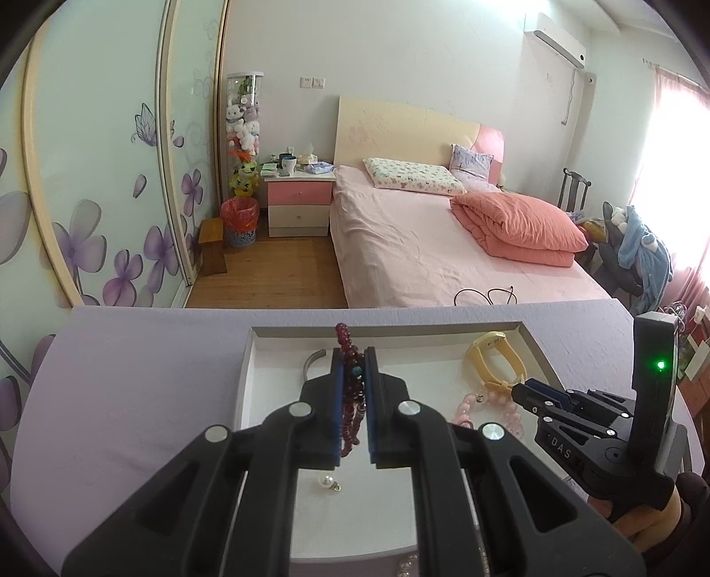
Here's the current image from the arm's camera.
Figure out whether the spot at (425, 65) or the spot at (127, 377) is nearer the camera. spot at (127, 377)
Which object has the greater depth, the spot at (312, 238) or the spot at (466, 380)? spot at (312, 238)
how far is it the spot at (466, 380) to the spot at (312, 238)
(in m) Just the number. 1.75
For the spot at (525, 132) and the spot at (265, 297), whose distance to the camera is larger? spot at (525, 132)
